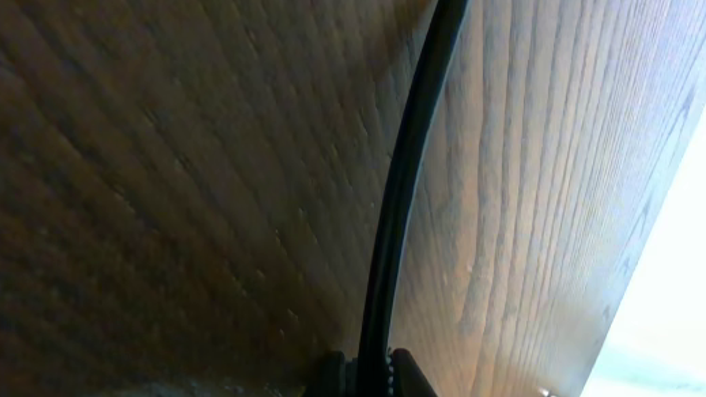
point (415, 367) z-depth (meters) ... 0.081
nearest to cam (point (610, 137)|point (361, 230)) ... point (361, 230)
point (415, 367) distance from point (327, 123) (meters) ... 0.048
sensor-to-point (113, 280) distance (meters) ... 0.052
